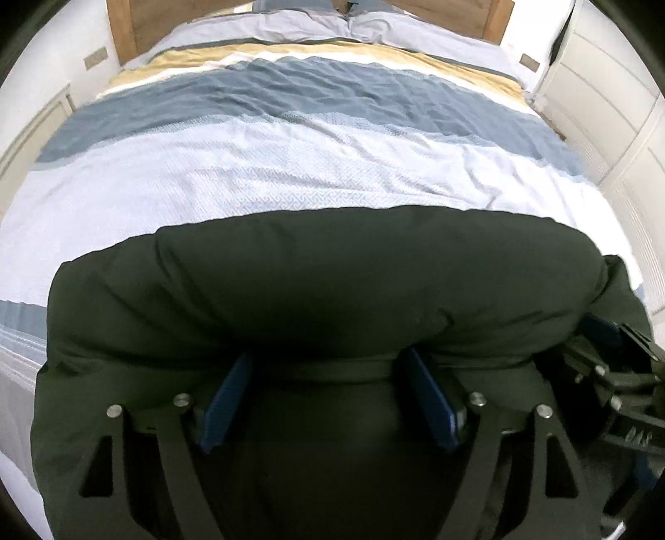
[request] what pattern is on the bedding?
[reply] wide stripes
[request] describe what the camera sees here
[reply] A dark, padded piece of fabric is held up close to the camera by black gripper parts, with a bed behind it.
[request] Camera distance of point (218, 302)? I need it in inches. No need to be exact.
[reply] 3 inches
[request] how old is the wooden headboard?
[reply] can't tell from the photo
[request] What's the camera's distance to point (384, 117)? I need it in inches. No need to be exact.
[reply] 13 inches
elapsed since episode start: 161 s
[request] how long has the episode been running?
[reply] It's been running for 161 s.
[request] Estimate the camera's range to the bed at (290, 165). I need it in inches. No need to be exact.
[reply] 11 inches
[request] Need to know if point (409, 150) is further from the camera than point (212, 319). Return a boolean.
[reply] true
